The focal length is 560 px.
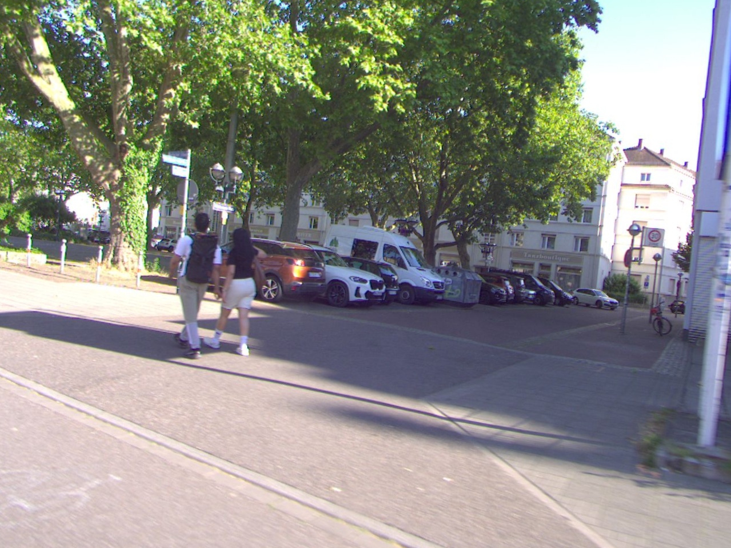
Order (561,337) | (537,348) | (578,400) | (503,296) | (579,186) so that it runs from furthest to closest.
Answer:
(579,186) → (503,296) → (561,337) → (537,348) → (578,400)

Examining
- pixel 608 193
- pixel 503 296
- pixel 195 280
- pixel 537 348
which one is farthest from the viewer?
pixel 608 193

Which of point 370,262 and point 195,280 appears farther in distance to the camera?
point 370,262

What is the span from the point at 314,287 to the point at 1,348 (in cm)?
882

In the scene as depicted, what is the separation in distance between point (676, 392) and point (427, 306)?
14982mm

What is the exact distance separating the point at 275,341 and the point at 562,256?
54.8m

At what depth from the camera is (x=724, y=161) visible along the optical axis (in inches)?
189

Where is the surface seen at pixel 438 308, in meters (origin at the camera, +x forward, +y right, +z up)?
(22.60, 2.95, -1.33)

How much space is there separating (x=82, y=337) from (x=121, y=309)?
3.47m

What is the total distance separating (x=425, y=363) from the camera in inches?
338

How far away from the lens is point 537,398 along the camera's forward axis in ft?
21.7

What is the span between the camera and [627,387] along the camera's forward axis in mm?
7919

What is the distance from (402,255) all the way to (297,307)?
6881mm

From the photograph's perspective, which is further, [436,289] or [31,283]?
[436,289]

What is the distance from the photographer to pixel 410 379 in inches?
287

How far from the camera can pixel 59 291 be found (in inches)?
531

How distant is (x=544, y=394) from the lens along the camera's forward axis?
6.81m

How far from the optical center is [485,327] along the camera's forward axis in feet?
52.5

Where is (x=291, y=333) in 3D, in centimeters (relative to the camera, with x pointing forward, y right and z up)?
(1058, -136, -106)

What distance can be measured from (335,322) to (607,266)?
187ft

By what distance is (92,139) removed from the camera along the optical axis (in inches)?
740

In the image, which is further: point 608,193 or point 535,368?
point 608,193

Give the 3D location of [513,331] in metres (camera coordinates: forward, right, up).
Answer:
(15.90, 4.26, -1.58)
